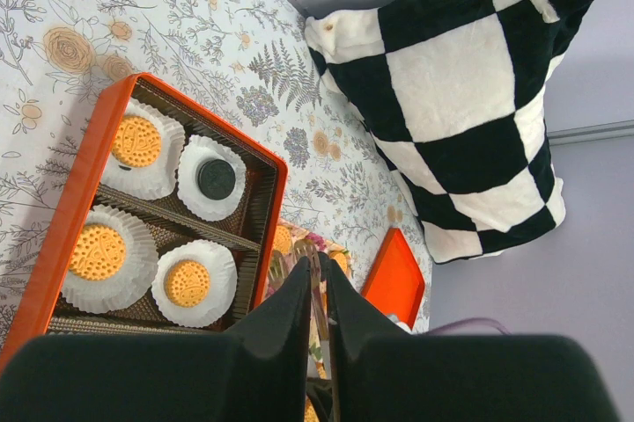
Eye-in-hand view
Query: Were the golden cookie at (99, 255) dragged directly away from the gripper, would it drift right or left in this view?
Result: left
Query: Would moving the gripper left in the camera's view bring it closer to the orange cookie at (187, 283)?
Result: yes
